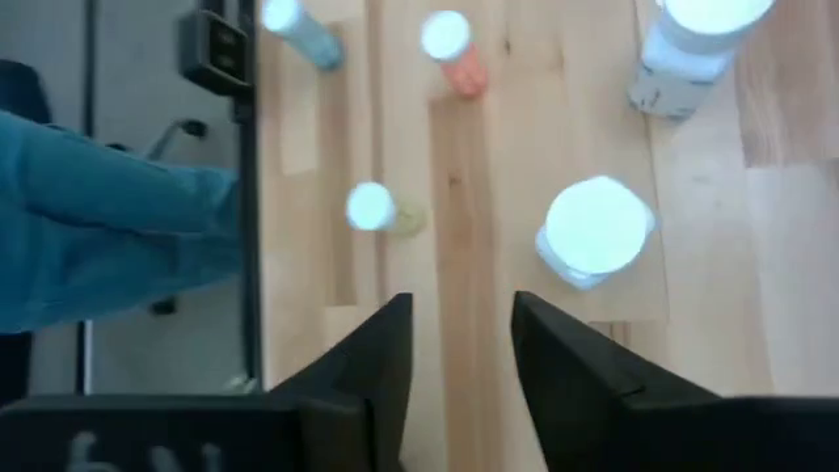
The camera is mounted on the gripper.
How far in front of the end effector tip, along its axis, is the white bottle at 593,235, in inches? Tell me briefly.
Something like 2.6 inches.
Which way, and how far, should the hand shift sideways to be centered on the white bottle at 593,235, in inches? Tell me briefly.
2.3 inches right.
